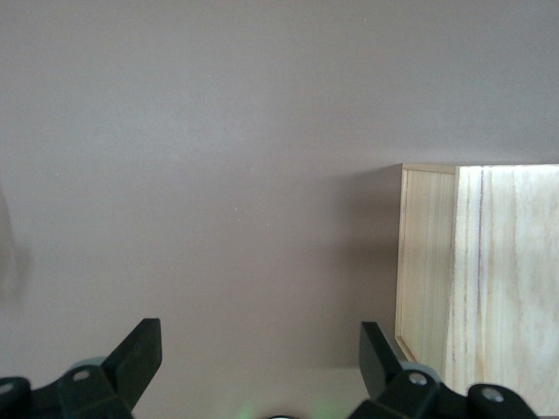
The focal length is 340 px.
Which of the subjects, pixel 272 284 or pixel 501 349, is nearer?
pixel 501 349

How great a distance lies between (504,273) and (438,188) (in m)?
0.138

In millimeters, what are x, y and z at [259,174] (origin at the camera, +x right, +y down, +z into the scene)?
(-42, -73, 633)

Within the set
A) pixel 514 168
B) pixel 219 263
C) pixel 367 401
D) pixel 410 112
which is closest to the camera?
pixel 367 401

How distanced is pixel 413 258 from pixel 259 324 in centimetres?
32.2

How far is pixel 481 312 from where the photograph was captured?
17.41 inches

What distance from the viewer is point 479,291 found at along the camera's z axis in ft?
1.432

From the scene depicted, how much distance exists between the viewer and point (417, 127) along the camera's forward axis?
613 millimetres

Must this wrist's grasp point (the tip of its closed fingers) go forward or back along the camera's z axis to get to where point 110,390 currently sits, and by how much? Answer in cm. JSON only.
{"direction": "back", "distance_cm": 6.0}

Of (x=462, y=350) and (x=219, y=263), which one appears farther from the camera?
(x=219, y=263)

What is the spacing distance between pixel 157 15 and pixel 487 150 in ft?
2.107

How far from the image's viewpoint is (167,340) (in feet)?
2.261

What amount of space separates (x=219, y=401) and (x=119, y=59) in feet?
2.296

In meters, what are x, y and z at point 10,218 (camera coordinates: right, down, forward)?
(-0.532, 0.011, 0.658)

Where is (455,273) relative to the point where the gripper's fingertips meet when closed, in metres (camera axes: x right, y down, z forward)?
(0.234, 0.016, 0.270)

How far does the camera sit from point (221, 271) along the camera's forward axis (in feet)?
2.179

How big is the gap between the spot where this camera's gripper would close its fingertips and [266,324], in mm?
539

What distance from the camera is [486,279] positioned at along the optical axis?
1.423ft

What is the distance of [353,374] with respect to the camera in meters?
0.691

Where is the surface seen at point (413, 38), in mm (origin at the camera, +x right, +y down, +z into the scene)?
(231, -307, 591)

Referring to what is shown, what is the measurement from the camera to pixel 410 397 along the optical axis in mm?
96

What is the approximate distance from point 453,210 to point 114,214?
58.7 centimetres

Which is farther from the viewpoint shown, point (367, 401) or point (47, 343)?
point (47, 343)

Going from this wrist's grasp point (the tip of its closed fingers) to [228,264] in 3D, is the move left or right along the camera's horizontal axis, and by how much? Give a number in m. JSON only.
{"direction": "left", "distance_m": 0.095}

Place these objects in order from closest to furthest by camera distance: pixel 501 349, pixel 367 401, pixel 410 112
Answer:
1. pixel 367 401
2. pixel 501 349
3. pixel 410 112

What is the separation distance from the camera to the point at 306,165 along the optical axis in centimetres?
62.9

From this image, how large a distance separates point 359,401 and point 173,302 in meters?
0.435
